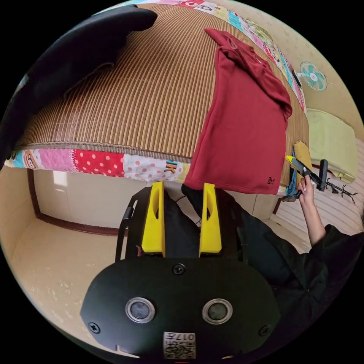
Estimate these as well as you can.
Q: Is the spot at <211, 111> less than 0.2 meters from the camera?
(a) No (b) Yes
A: a
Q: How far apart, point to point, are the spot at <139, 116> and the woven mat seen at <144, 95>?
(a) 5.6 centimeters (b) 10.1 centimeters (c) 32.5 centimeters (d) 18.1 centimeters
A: a
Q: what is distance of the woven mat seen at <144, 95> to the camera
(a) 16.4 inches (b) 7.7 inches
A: b
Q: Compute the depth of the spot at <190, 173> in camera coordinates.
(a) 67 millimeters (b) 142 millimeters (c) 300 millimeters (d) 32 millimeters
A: c
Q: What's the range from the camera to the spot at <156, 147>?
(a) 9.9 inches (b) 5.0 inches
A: a
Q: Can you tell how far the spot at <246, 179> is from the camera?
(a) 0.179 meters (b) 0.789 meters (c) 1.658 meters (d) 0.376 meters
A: d
